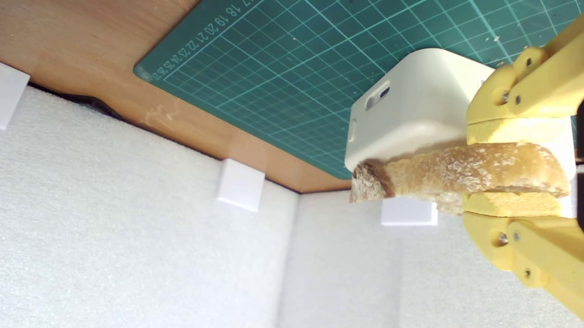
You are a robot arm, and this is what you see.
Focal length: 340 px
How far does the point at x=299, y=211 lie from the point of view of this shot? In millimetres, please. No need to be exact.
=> 599 mm
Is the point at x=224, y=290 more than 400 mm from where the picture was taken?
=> Yes
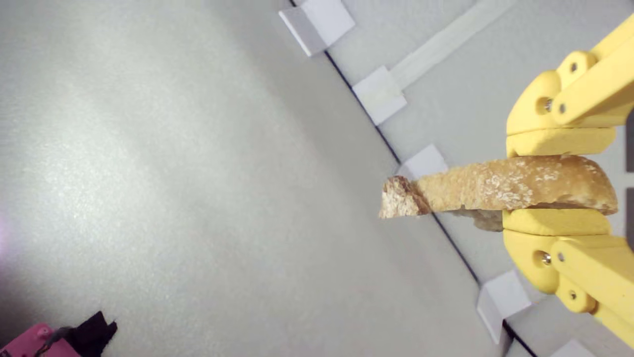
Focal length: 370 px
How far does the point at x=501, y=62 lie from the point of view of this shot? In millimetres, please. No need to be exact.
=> 577 mm
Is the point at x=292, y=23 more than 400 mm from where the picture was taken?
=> Yes
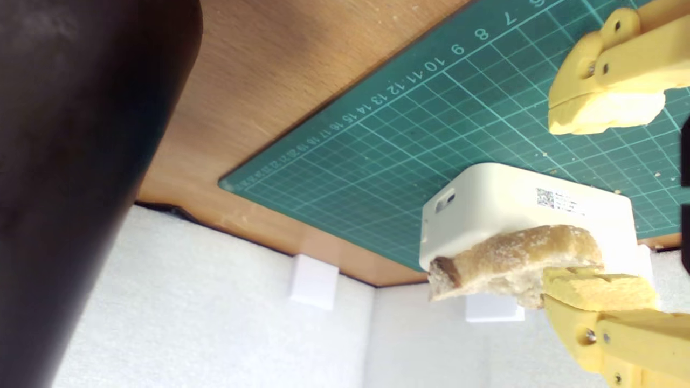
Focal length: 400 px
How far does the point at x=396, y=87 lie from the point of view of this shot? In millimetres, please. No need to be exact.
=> 243 mm
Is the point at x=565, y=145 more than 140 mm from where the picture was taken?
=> Yes
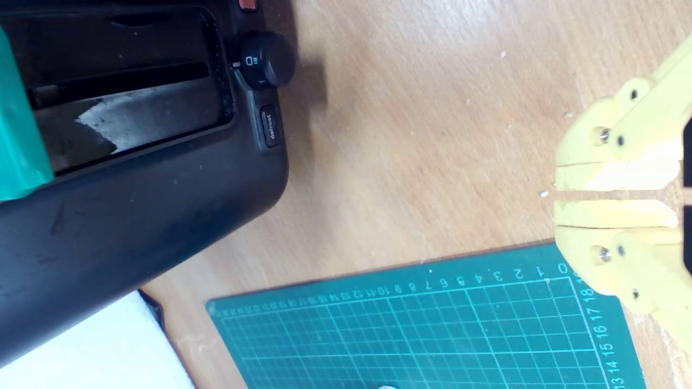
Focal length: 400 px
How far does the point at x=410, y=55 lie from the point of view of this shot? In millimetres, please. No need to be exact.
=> 274 mm
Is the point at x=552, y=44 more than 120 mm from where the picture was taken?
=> Yes
